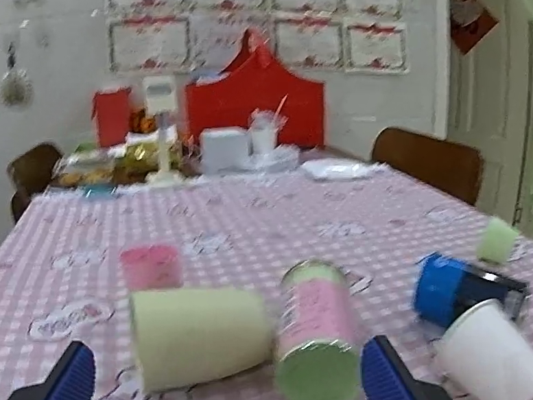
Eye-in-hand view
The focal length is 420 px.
Would you say the cream cup is wider than 0.031 m?
A) No B) Yes
B
Along the viewing direction, how far away is the cream cup?
A) 0.299 m B) 0.073 m C) 0.607 m D) 0.148 m
A
